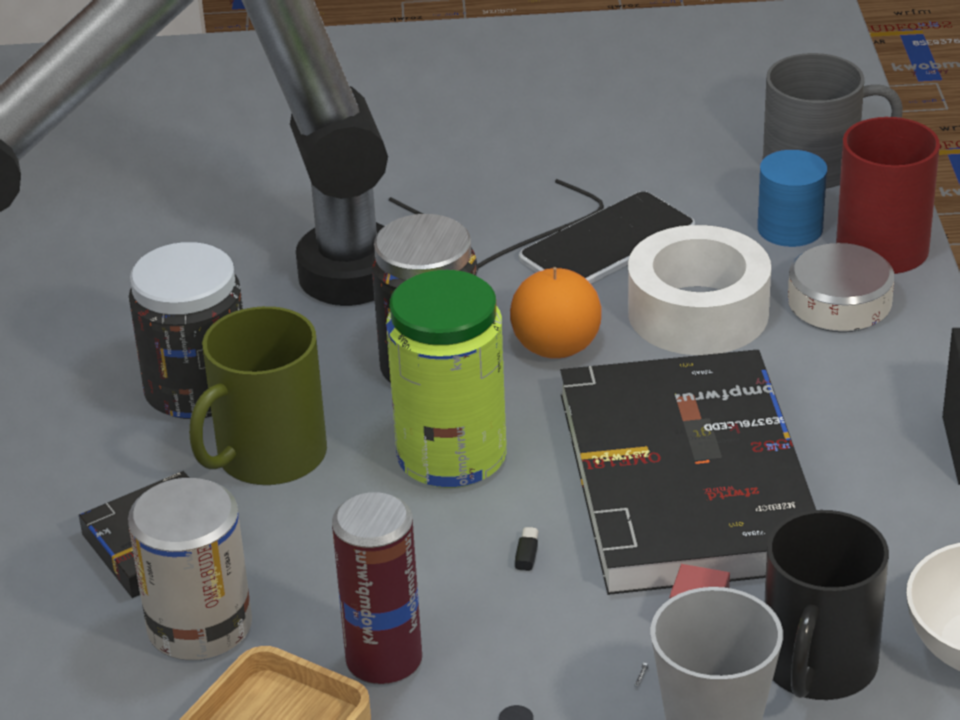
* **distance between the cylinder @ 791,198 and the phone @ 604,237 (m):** 0.16
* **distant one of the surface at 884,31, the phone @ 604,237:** surface at 884,31
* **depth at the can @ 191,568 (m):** 1.54
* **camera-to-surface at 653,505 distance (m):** 1.67
